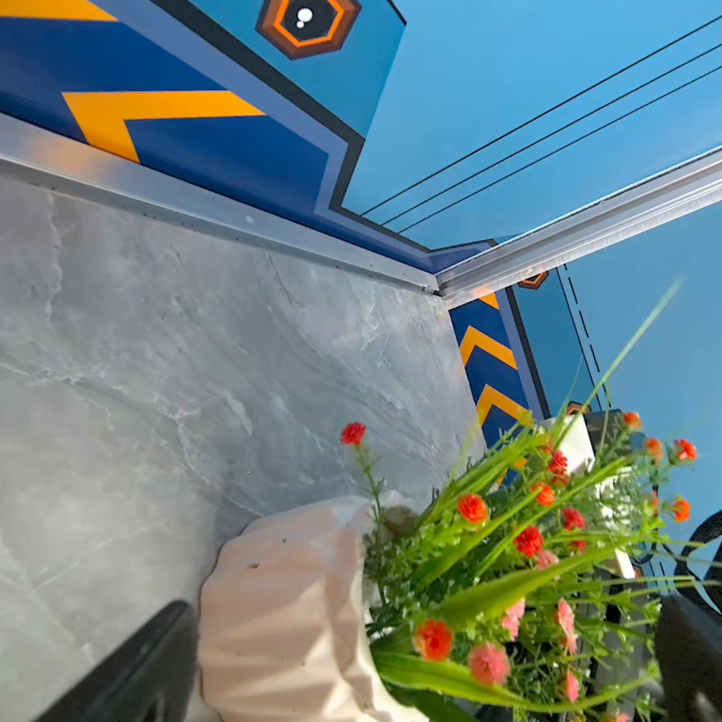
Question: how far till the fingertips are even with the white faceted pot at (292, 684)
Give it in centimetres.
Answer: Depth-wise, along the approach, the white faceted pot at (292, 684) lies in front of the fingers by 4.4 cm.

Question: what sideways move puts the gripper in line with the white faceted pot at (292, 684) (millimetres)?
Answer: The lateral move that lines the hand up with the white faceted pot at (292, 684) is 52 mm left.

